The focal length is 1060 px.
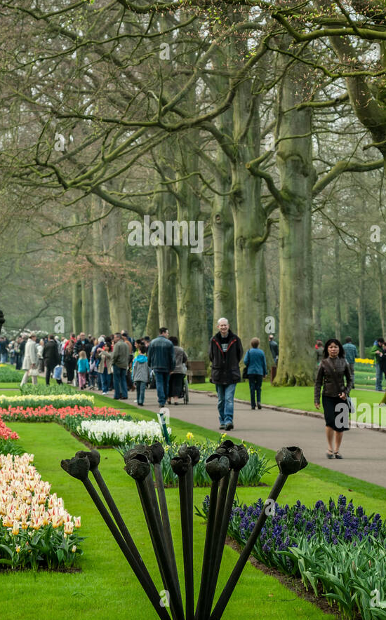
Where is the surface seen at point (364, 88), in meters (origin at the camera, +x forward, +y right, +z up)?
(18.13, 2.96, 3.83)

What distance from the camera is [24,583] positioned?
7.10 m

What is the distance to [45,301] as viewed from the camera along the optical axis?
73.8m

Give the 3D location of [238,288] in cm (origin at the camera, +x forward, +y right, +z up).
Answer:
(2915, 125, 59)

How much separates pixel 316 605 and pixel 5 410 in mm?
14337

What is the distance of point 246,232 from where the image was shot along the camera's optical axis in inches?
1134

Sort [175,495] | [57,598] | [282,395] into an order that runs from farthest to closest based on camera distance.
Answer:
[282,395] > [175,495] > [57,598]

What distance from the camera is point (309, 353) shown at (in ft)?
86.8

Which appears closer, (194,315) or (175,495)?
(175,495)

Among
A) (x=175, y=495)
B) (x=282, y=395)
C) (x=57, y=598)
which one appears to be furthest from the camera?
(x=282, y=395)

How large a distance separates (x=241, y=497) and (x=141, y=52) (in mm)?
13322

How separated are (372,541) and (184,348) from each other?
24.3m

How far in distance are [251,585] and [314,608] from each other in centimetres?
67

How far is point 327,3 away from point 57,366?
1896 centimetres

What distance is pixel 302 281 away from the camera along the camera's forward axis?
85.8 ft

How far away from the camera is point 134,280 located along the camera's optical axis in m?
48.7

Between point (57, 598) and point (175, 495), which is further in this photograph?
point (175, 495)

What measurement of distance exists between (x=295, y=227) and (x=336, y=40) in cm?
866

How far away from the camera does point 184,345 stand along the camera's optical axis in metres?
31.6

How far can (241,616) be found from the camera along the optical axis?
20.5 ft

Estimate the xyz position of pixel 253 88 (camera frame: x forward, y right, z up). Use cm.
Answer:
(2218, 129, 470)

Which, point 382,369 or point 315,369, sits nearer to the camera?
point 315,369

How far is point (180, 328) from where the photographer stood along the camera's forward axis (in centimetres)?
3233
